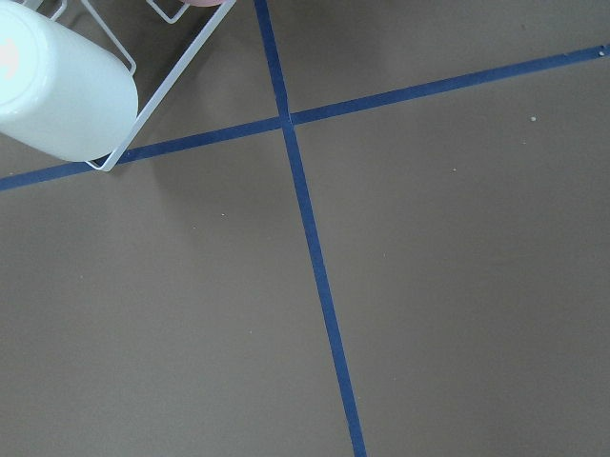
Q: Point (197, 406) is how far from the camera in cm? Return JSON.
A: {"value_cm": 36.3}
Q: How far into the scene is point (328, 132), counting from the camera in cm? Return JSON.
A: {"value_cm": 35.9}
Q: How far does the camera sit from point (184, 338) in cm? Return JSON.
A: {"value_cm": 36.2}
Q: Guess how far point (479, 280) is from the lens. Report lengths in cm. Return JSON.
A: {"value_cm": 36.2}
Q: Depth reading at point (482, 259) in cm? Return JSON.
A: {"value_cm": 36.1}
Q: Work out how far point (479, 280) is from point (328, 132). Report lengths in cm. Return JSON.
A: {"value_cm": 17.2}
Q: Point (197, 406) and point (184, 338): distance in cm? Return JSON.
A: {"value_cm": 5.7}
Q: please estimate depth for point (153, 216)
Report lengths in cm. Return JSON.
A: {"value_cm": 36.0}
